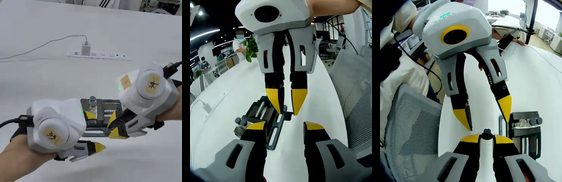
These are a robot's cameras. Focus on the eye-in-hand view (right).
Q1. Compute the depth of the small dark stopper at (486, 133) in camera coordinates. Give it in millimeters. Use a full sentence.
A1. The camera sees the small dark stopper at (486, 133) at a depth of 110 mm.

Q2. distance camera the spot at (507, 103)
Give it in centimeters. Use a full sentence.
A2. The spot at (507, 103) is at a depth of 10.7 cm.

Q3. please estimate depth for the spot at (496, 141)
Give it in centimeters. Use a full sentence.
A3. The distance between the lens and the spot at (496, 141) is 7.8 cm.

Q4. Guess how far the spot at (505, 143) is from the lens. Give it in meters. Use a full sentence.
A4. From the viewpoint of this photo, the spot at (505, 143) is 0.071 m away.

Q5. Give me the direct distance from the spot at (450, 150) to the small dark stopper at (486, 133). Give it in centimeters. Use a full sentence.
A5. The actual distance between the spot at (450, 150) and the small dark stopper at (486, 133) is close to 15.8 cm.

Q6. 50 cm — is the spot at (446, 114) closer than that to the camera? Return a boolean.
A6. true

